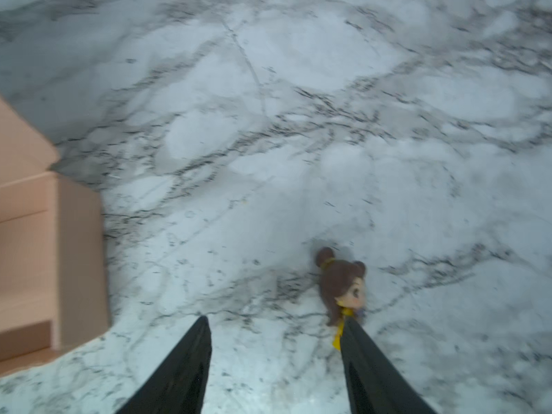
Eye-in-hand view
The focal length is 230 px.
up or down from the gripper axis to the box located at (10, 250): down
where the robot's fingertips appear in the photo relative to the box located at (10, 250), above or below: below
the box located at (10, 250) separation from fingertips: 0.244m
